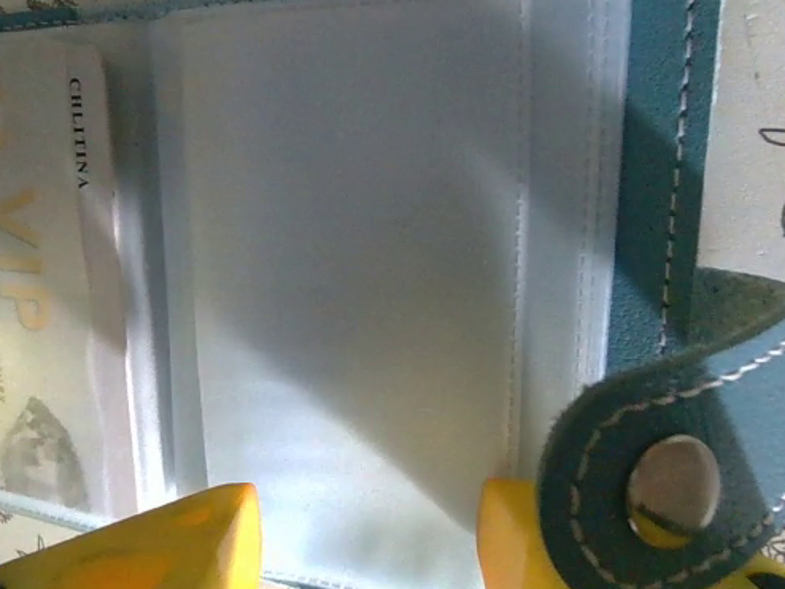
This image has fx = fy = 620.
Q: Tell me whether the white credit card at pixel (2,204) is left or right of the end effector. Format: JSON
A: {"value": "left"}
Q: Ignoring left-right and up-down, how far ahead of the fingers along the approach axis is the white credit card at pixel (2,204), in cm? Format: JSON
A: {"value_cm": 3.9}
